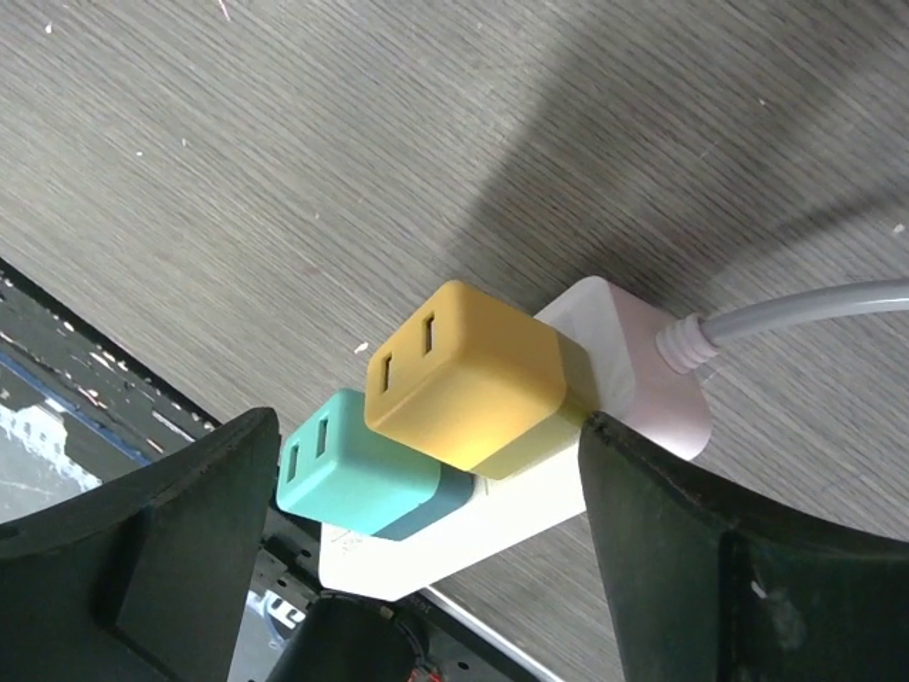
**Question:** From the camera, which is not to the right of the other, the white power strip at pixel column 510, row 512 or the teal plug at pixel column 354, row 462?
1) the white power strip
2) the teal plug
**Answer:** 2)

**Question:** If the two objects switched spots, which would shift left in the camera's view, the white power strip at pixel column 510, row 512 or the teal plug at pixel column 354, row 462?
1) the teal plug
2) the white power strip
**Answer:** 2)

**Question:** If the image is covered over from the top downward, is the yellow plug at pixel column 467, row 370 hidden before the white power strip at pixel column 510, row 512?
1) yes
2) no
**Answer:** 1)

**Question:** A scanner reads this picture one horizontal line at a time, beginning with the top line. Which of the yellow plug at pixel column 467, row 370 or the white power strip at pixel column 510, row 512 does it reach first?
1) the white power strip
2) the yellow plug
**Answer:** 2)

